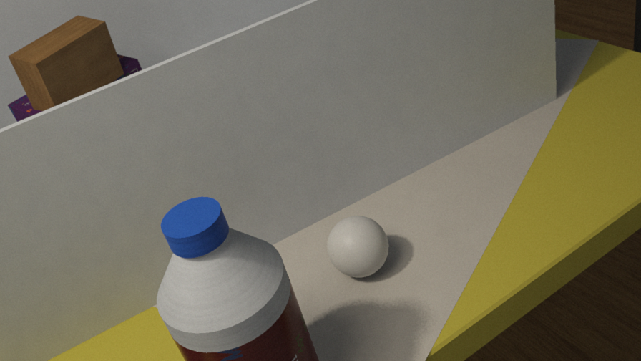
I'm trying to figure out how much farther back the ball at pixel (358, 246) is than the bottle at pixel (227, 291). Any idea?
=> Around 4.8 inches, I think.
Could you tell me how far apart the ball at pixel (358, 246) and the bottle at pixel (227, 291) really are?
=> roughly 5.5 inches
What's the straight distance from the spot at pixel (441, 53) over to the block at pixel (67, 62)?
=> Close to 13.4 inches.
How much distance separates the camera from the block at pixel (67, 62)?
=> About 23.6 inches.
